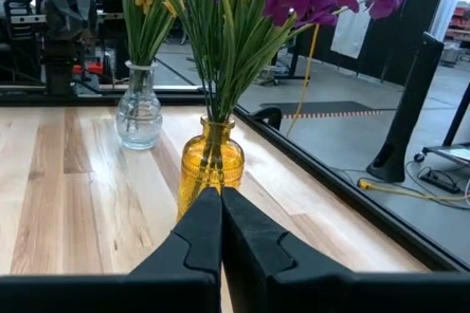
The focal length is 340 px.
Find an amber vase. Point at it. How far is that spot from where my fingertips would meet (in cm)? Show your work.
Where the fingertips would meet: at (220, 202), depth ~ 10.9 cm
Amber vase: at (214, 160), depth ~ 32.8 cm
Forward = object depth - fingertip depth = 32.8 - 10.9 = 21.9 cm
Right of the fingertips ~ 1.5 cm
Down from the fingertips ~ -0.3 cm
Straight-line distance = sqrt(forward**2 + right**2 + down**2) = sqrt(21.9**2 + 1.5**2 + (-0.3)**2) = 22.0 cm
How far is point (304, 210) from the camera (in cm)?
43.5
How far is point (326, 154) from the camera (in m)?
2.718
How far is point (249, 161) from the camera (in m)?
0.554
